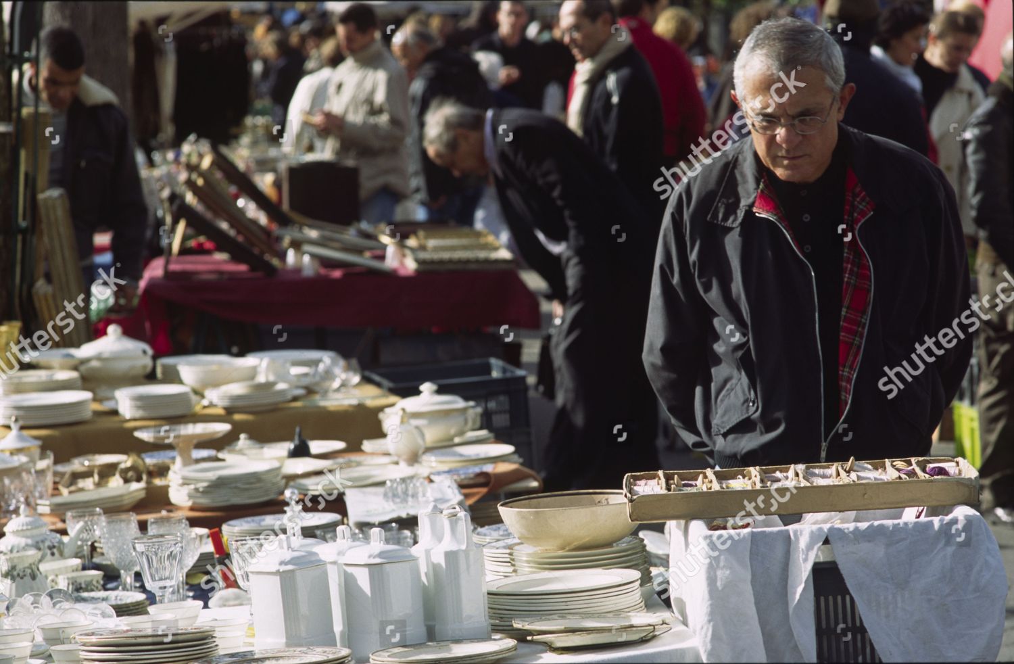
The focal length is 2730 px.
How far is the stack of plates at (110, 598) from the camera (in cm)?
581.6
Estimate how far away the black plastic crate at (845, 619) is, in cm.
429.3
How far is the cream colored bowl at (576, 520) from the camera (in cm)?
516.8
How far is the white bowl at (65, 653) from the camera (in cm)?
484.8
